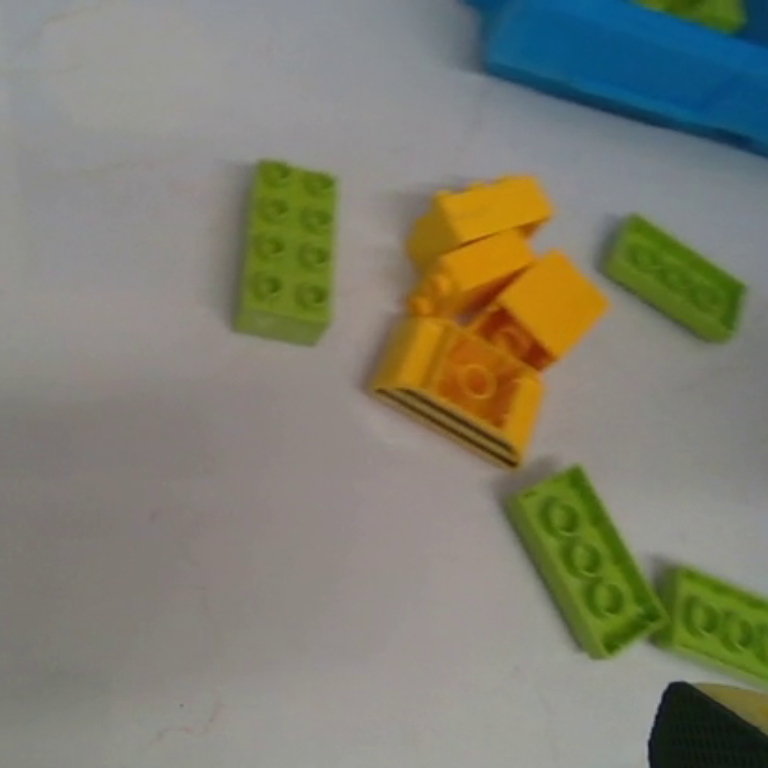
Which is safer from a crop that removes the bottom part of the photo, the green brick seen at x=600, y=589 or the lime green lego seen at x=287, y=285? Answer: the lime green lego
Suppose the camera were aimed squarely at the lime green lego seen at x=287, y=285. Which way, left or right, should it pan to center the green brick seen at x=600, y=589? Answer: right
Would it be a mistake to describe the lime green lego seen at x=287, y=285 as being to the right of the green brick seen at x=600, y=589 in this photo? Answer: yes
